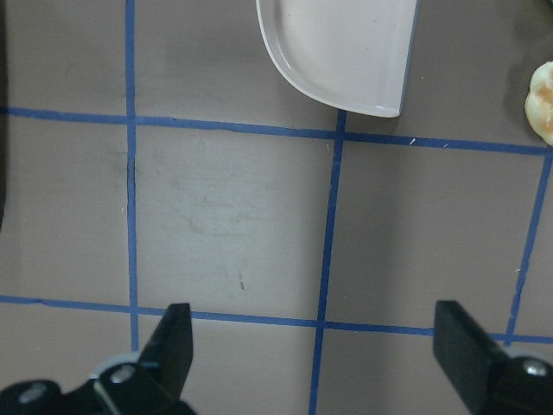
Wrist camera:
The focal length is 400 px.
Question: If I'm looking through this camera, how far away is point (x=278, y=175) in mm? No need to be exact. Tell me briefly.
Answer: The depth of point (x=278, y=175) is 467mm.

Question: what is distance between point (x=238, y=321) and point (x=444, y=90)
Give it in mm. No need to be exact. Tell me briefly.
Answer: Point (x=444, y=90) lies at a distance from point (x=238, y=321) of about 365mm.

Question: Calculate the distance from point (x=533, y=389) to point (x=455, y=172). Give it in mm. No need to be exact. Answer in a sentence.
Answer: The vector from point (x=533, y=389) to point (x=455, y=172) has a length of 409mm.

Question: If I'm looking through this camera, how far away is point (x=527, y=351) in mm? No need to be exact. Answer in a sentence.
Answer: From the look of it, point (x=527, y=351) is 510mm from the camera.

